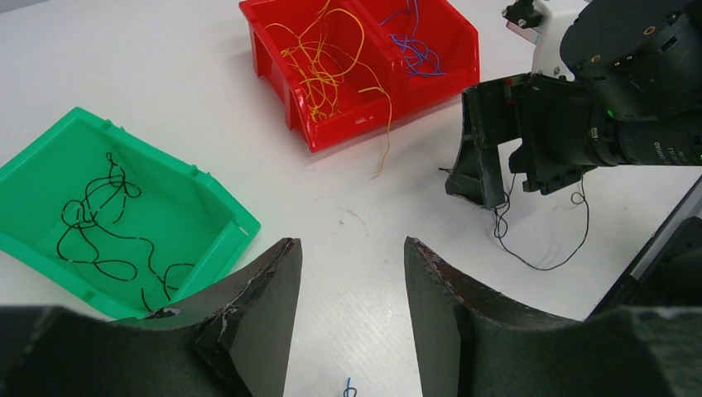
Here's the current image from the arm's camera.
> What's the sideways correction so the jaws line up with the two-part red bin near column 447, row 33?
117 mm to the right
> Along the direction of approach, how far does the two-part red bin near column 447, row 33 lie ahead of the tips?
about 377 mm
